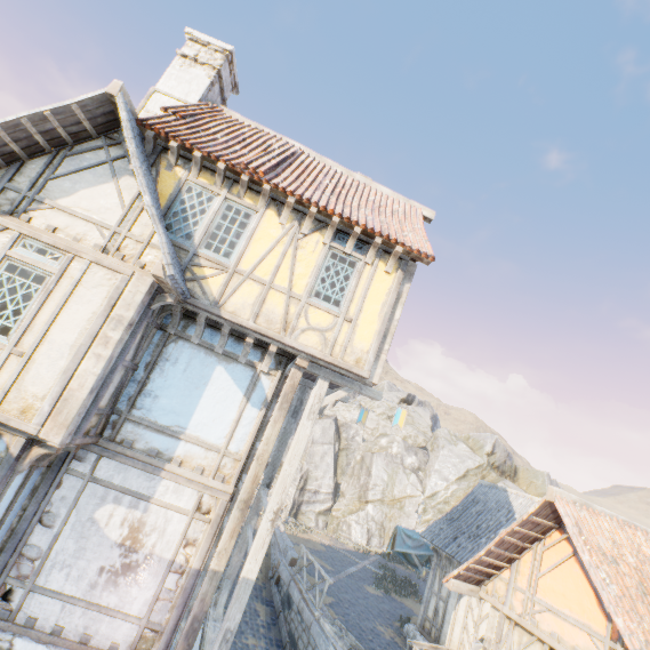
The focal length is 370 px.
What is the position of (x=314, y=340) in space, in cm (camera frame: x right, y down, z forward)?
(-21, 33, 752)

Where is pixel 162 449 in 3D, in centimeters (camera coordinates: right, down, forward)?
(-310, 238, 704)

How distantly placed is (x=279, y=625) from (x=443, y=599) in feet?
20.9

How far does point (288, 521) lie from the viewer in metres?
23.2

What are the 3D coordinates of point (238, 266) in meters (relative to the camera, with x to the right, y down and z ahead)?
(-1.78, -1.20, 7.54)

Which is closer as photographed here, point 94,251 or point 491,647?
point 94,251

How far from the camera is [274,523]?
6.96 metres

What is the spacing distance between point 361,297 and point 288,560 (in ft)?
45.5

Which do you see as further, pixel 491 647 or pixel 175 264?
pixel 491 647

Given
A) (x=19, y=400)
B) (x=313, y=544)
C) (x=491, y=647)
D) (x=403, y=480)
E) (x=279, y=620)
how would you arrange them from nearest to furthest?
(x=19, y=400), (x=491, y=647), (x=279, y=620), (x=313, y=544), (x=403, y=480)

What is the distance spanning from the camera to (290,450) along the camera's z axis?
733 cm

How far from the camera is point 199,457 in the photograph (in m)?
7.14

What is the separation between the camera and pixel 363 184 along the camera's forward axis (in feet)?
35.5

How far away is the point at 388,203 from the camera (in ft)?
34.5

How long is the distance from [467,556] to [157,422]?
12017 millimetres

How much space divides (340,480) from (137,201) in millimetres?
39275

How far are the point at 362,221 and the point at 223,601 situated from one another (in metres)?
9.33

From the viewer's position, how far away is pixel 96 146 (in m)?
7.30

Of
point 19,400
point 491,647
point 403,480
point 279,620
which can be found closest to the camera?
point 19,400

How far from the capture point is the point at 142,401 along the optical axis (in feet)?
23.5

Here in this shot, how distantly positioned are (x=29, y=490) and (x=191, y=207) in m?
5.96

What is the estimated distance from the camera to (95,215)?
6976 mm

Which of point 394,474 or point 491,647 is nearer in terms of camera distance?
point 491,647
